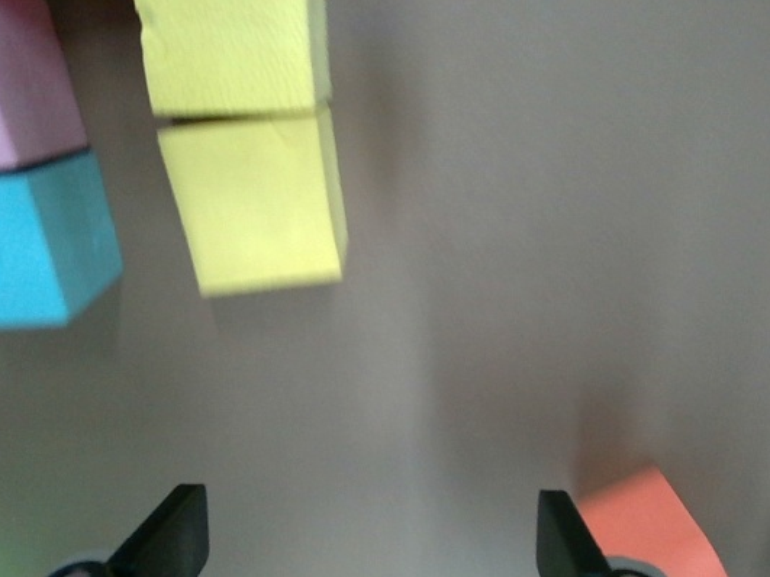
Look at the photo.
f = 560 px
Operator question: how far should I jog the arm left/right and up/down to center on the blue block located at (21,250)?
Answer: 5.5 inches left, 3.1 inches up
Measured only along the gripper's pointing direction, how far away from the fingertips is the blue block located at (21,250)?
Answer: ~2.3 inches
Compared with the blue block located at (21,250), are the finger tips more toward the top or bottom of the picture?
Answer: bottom
